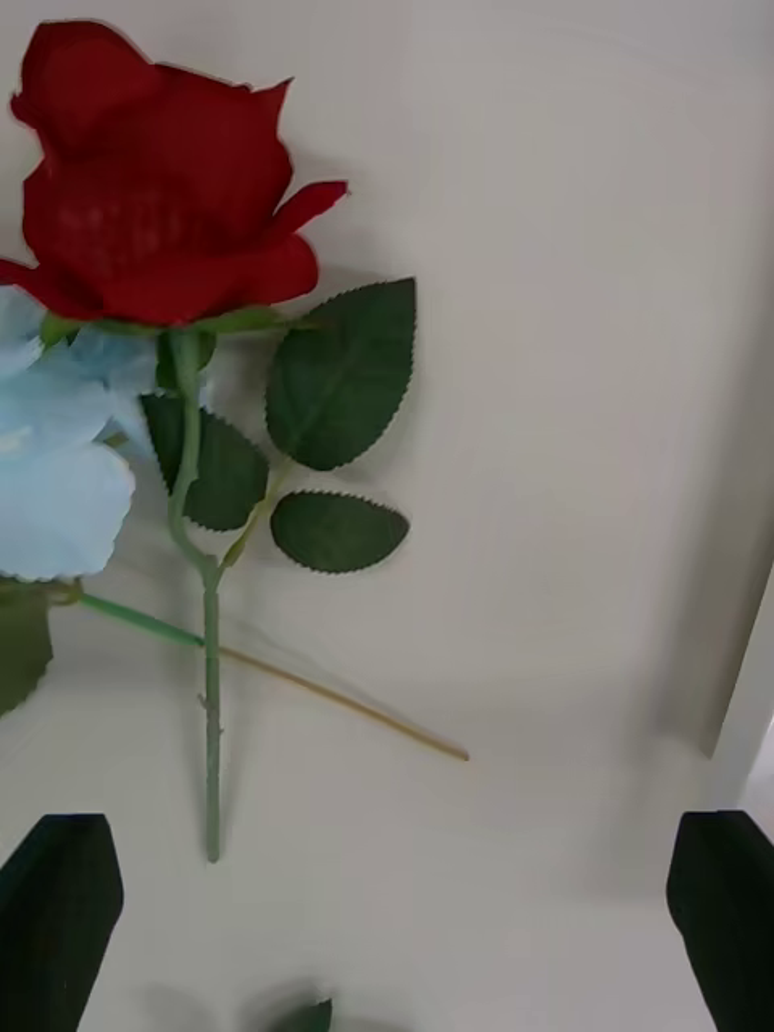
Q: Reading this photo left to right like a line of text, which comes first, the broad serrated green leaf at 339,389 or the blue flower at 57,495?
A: The blue flower.
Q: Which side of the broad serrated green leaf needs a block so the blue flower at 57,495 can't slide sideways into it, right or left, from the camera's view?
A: Left.
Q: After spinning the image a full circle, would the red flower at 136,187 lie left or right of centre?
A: Left.
